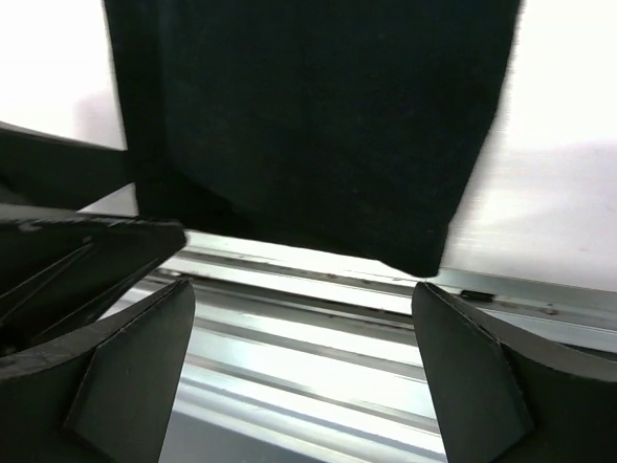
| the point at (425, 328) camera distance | 13.1 cm |
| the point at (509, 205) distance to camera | 16.1 cm |
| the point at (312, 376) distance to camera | 22.8 cm |
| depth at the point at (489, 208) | 16.4 cm |
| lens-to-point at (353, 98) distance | 16.4 cm |
